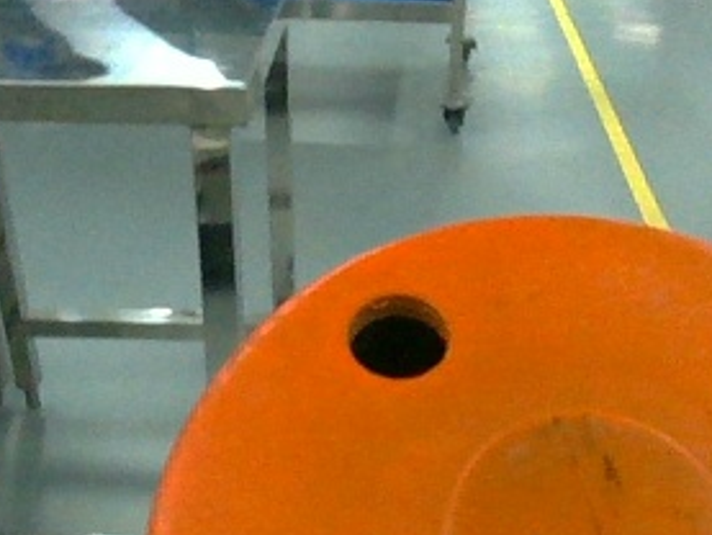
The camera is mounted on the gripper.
### Roughly how far is the point at (x=14, y=415) from the point at (x=327, y=518) in the actual scene? Measure in millimeters. Answer in JSON.
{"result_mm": 1867}

### How far does the camera sit from the point at (x=219, y=124)? Measure in millimeters. Answer in JSON.
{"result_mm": 967}

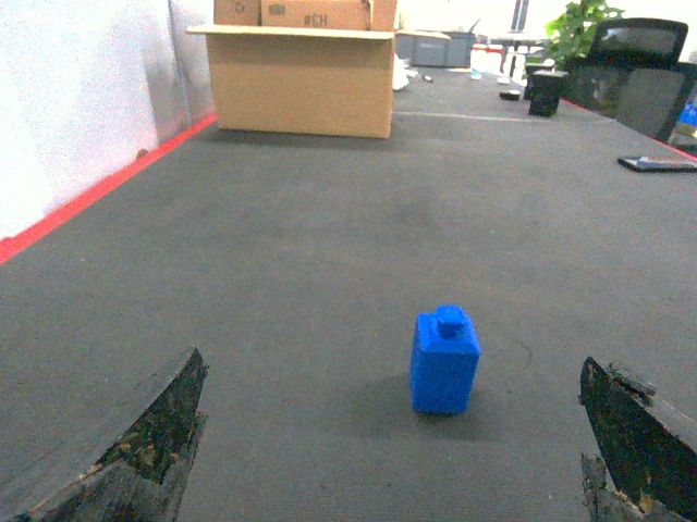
### Roughly how far is the point at (x=437, y=151) from the point at (x=376, y=427) in the actual scene? Measure in millimeters. Answer in JSON.
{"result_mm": 840}

### How far does the camera sit from the point at (x=376, y=427)? Measure in millimeters. Answer in JSON.
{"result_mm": 355}

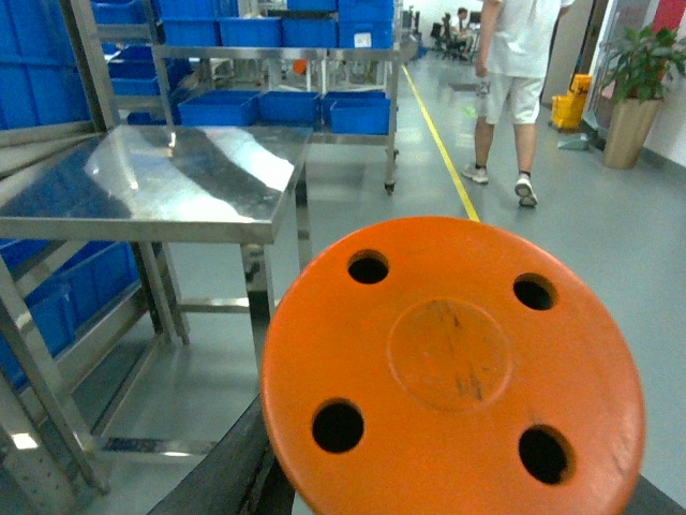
### Roughly how far is the point at (x=147, y=253) from the orange cap at (x=450, y=370) in the actual scene? Measure in millimeters. Answer in JSON.
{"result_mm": 1424}

### How far does the camera sit from the orange cap at (x=450, y=370)? Measure in millimeters. Answer in JSON.
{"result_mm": 75}

